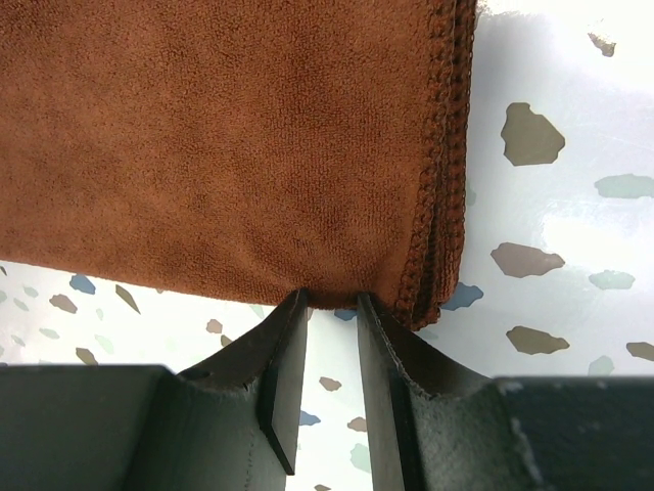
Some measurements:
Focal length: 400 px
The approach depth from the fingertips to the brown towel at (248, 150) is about 3 centimeters.
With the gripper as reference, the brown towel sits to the left.
